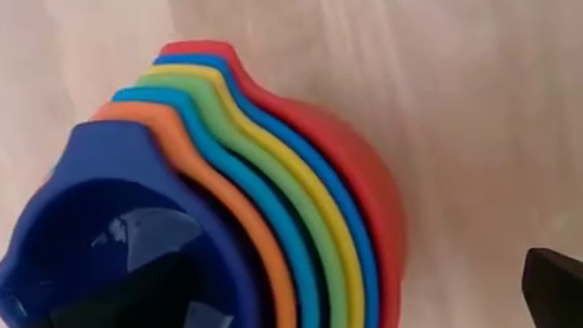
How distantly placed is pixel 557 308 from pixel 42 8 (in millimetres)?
176

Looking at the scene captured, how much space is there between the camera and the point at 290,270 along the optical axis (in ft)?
0.300

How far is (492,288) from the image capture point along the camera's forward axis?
0.444ft

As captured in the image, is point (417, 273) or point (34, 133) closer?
point (417, 273)

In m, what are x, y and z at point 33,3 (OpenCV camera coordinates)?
(-0.086, -0.054, 0.174)

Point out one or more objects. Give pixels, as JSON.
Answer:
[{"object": "nested measuring cups", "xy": [266, 244]}]

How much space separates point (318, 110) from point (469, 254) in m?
0.059

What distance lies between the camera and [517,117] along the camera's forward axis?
12.9cm

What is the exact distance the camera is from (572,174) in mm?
126

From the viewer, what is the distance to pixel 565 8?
12.3 cm

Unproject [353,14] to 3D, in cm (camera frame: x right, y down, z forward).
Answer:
(1.7, -4.1, 14.0)

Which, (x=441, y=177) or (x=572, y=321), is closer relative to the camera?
(x=572, y=321)

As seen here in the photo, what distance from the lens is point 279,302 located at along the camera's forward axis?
0.294 ft

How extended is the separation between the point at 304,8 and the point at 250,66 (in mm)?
23

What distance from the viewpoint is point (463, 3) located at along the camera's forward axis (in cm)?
13.0

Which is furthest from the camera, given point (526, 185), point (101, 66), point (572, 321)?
point (101, 66)

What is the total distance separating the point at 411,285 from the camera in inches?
5.62

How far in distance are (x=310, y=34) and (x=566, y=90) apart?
2.74 inches
